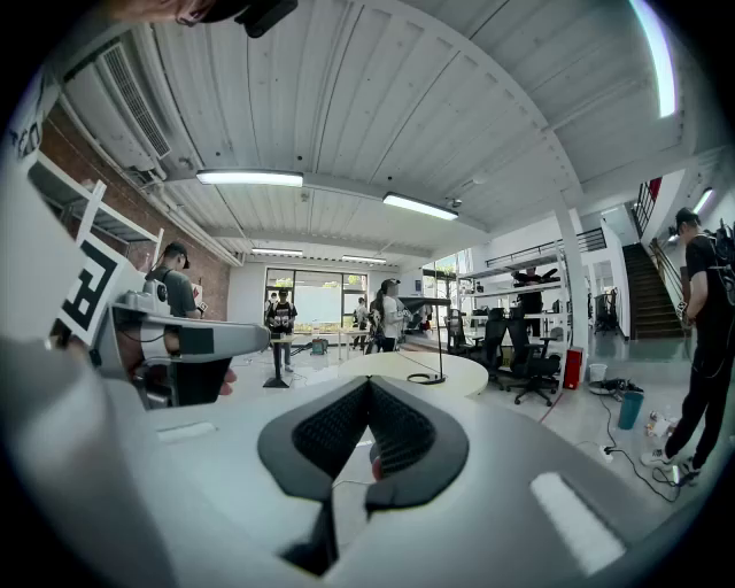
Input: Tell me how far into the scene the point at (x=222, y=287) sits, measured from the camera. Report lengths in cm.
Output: Close to 347.9 centimeters.
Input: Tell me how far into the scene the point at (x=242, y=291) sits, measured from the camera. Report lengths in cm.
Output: Close to 387.4 centimeters.
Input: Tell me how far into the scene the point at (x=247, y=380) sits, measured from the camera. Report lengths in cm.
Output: Close to 196.0 centimeters.
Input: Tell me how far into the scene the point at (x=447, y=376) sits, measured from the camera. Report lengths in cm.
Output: Close to 80.2 centimeters.
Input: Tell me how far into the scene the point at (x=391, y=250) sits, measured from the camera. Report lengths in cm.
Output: Close to 371.8 centimeters.
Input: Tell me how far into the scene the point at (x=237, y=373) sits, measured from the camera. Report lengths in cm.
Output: Close to 212.2 centimeters.
